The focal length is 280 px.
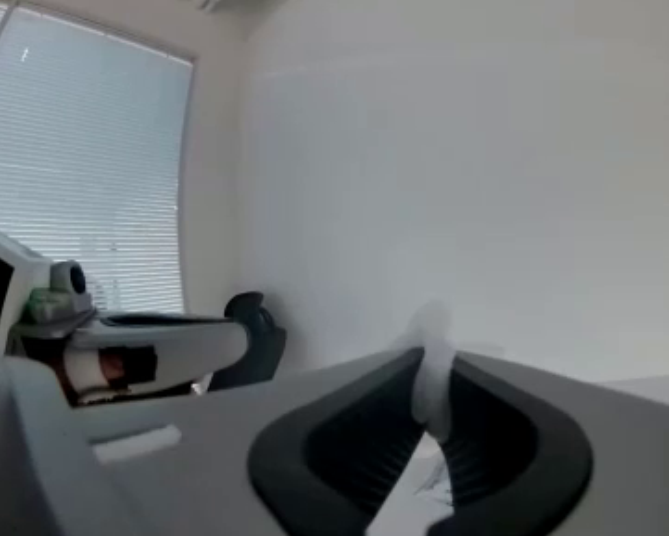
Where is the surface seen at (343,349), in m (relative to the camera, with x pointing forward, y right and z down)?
(1.039, 0.026, 0.295)

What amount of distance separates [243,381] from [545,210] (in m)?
1.227

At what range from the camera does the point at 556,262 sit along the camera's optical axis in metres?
0.506

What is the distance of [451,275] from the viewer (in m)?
0.709

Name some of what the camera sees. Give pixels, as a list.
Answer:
- pale blurred strip (429, 373)

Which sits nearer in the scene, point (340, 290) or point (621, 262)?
point (621, 262)

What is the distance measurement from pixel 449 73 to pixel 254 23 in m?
1.487

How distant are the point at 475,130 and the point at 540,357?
619 millimetres

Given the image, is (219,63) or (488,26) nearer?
(488,26)

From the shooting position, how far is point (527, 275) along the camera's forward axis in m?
0.562

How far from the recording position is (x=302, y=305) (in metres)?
1.171

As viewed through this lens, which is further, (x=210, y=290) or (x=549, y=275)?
(x=210, y=290)

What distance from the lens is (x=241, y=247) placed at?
58.94 inches

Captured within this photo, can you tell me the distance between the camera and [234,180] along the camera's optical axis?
59.85 inches

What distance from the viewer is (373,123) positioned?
82.8 cm

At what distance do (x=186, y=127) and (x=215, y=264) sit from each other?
0.700 m

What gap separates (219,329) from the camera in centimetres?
18.3

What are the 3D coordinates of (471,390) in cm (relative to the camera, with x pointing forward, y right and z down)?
(7.7, 3.9, 3.9)
